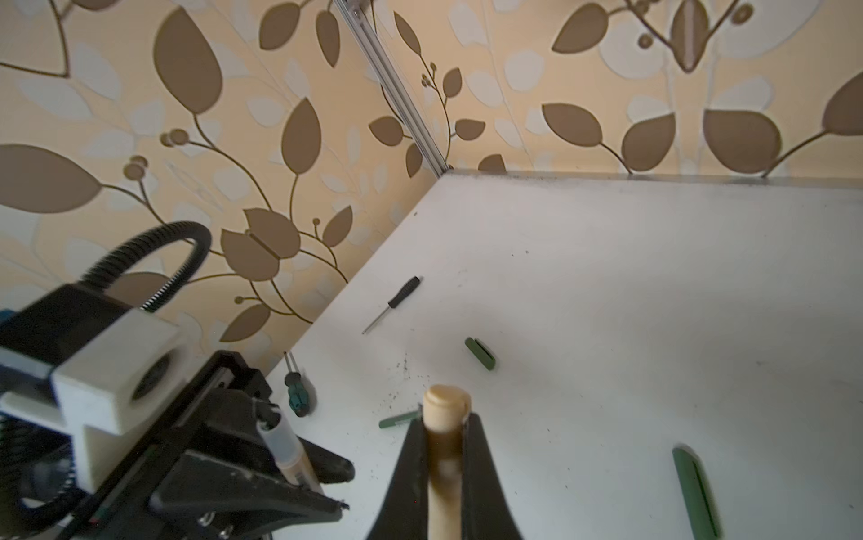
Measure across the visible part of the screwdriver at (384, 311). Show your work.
Actual span: about 15.0 cm
Opposite edges: (363, 334), (419, 277)
Span in pixels = sqrt((419 - 363)^2 + (334 - 277)^2) = 80 px
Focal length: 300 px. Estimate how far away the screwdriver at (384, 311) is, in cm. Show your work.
Distance = focal length * actual span / span in pixels = 300 * 15.0 / 80 = 56.2 cm
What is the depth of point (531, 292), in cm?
44.8
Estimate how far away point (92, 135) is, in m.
0.490
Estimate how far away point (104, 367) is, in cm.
10.3
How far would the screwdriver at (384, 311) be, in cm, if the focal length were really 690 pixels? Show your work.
Distance = focal length * actual span / span in pixels = 690 * 15.0 / 80 = 129.4 cm
